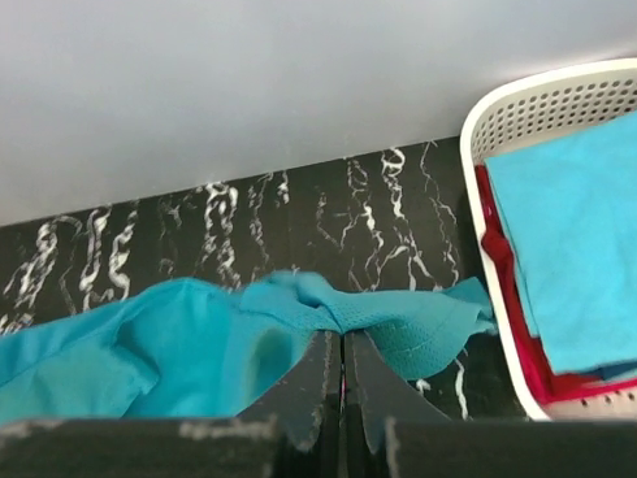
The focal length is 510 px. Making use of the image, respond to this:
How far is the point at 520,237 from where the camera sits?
44.0cm

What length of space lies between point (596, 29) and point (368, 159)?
0.861 ft

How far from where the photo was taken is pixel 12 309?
0.64 m

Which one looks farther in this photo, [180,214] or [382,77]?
[180,214]

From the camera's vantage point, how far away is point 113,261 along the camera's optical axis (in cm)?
63.3

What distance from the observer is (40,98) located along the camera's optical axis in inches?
18.52

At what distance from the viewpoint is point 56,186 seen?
0.61m

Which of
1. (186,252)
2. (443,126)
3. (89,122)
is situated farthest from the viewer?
(186,252)

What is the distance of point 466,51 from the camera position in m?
0.46

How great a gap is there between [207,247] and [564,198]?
1.283 ft

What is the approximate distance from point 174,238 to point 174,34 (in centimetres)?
27.1

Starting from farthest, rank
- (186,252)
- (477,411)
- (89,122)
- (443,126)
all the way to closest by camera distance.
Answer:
(186,252) → (443,126) → (89,122) → (477,411)

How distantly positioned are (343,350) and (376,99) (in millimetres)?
433

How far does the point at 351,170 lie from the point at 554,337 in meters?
0.30

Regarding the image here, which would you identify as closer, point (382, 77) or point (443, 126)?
point (382, 77)

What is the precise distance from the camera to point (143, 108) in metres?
0.50

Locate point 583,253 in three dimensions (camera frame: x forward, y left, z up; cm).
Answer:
(42.2, -22.7, -1.3)

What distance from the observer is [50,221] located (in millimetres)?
677

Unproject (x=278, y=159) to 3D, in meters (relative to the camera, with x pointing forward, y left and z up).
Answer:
(0.604, 0.045, 0.093)

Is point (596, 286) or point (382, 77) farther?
point (382, 77)

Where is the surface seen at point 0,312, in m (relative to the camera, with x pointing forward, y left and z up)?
(0.644, 0.393, -0.091)

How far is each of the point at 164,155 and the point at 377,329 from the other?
0.49m

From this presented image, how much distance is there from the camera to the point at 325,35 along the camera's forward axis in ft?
1.42
